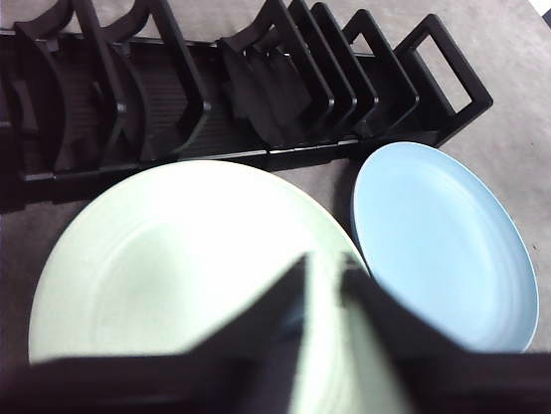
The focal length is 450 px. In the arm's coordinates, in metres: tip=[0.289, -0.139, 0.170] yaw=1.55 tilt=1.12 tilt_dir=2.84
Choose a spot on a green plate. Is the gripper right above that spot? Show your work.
Green plate: at (180, 266)
Spot straight below the gripper: (179, 395)
Offset right in the image: about -0.014 m
Offset up in the image: about 0.071 m
Image right, in the arm's axes = (cos(yaw), sin(yaw)) = (cos(1.55), sin(1.55)) = (0.021, 1.000)
Image up, in the arm's axes = (-sin(yaw), cos(yaw)) = (-1.000, 0.021)
Move = offset right * image right + offset up * image up = -0.014 * (0.021, 1.000) + 0.071 * (-1.000, 0.021) = (-0.071, -0.013) m
Target = tip + move = (0.289, -0.139) + (-0.071, -0.013) = (0.218, -0.152) m
Length of the move = sqrt((-0.071)^2 + (-0.013)^2) = 0.072 m
Lined up (within 0.02 m)? 0.072 >= 0.02, so no
